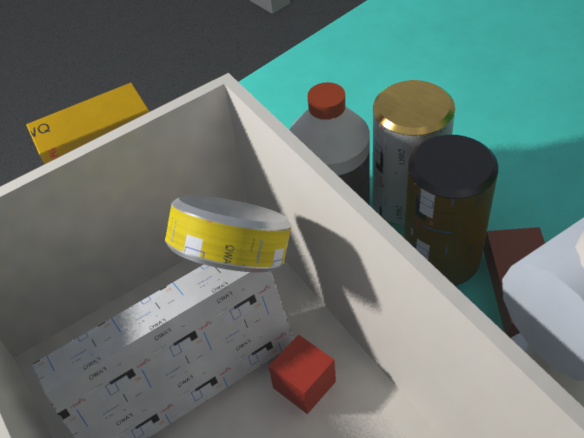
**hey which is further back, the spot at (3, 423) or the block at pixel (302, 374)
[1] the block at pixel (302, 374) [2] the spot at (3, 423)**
[1]

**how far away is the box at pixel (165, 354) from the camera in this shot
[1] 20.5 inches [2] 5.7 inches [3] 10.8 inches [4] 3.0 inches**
[1]

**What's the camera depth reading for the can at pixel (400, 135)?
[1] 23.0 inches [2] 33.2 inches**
[1]

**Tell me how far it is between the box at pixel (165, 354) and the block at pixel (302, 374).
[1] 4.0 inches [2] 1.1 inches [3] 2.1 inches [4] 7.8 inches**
[1]

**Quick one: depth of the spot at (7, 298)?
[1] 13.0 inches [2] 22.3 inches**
[2]

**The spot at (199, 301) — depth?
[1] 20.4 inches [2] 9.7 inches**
[1]

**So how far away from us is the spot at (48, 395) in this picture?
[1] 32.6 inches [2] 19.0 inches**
[2]

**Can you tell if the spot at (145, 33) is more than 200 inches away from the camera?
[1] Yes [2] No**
[2]

